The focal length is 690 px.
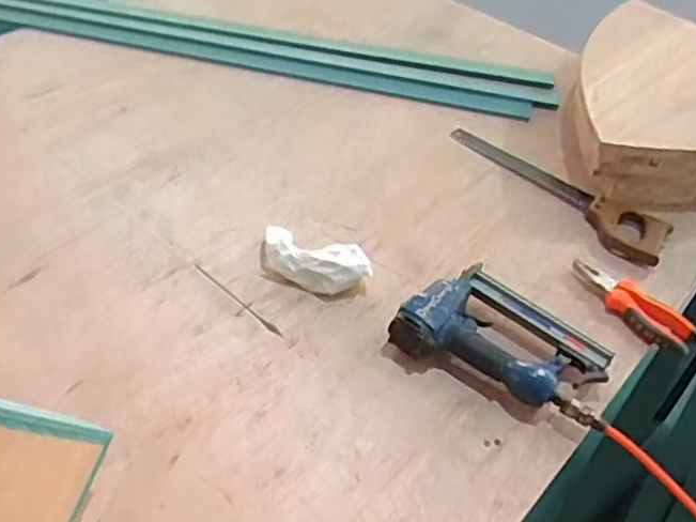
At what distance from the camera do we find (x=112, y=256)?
902 millimetres

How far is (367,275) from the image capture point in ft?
2.917

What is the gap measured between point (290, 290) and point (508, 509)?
0.370 metres

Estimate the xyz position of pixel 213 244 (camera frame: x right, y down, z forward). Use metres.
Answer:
(-0.186, -0.023, 0.939)

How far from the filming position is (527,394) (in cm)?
78.2

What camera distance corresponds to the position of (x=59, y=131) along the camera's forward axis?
1061mm

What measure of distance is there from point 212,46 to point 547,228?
30.07 inches

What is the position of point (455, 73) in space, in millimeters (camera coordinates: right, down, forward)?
(199, -347, 1281)

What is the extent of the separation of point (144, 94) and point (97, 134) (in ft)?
0.374

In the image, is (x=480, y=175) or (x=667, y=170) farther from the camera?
(x=480, y=175)

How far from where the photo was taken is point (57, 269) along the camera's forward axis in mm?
880

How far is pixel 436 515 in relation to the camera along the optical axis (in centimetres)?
69.8

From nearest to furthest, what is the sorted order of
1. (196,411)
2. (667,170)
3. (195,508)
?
(195,508) → (196,411) → (667,170)

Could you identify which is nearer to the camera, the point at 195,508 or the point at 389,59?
the point at 195,508

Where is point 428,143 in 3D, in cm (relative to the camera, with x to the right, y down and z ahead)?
(12.9, -18.9, 111.6)

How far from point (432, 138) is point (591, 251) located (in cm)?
31.8

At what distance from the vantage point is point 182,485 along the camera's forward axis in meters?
0.696

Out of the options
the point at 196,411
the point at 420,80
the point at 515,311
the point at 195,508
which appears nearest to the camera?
the point at 195,508

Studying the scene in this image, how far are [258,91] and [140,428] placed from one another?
2.168 ft

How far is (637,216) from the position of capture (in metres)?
1.007

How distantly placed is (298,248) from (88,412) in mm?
327

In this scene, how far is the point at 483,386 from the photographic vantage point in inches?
31.78

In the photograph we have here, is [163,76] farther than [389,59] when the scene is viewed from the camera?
No
